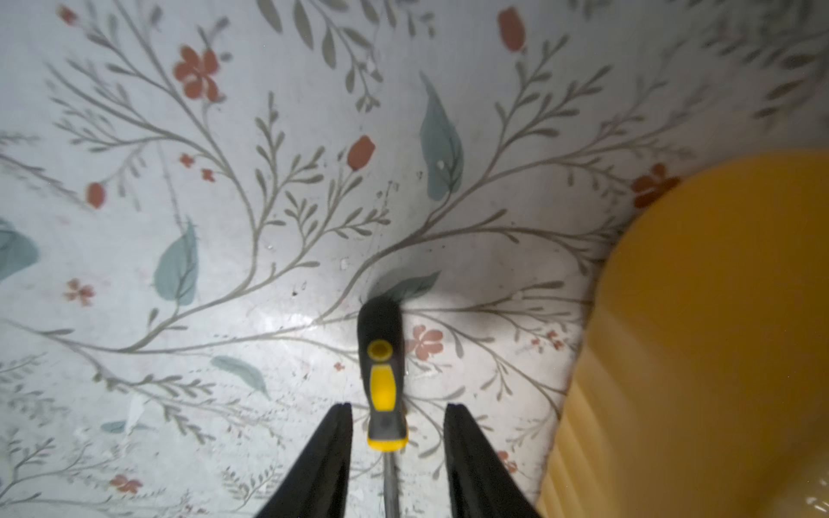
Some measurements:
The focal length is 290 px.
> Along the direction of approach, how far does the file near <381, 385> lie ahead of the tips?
8 mm
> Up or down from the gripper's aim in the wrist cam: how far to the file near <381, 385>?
5 mm up
